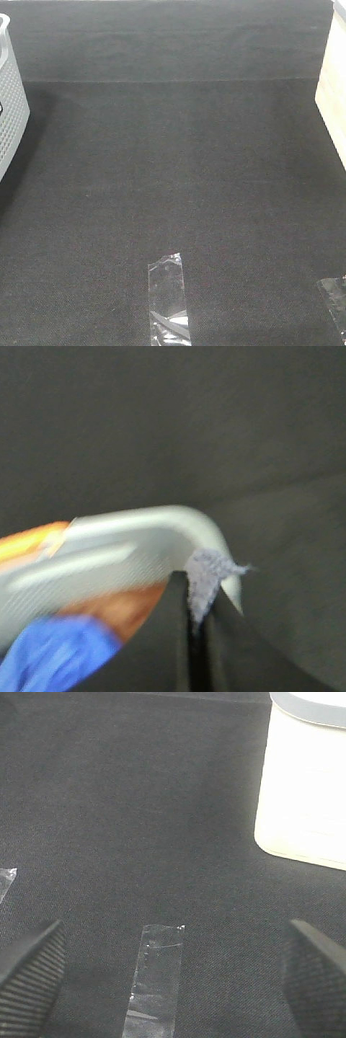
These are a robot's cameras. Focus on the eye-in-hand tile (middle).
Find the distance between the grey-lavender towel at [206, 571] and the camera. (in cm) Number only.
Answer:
11.0
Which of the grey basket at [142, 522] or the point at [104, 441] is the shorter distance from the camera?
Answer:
grey basket at [142, 522]
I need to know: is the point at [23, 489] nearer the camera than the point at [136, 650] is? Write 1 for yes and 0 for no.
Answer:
0
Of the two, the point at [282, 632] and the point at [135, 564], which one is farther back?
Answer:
point at [282, 632]
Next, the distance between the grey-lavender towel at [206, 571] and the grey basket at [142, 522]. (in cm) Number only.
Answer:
18.6
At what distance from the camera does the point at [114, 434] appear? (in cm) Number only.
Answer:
48.4
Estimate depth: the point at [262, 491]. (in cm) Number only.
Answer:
55.8
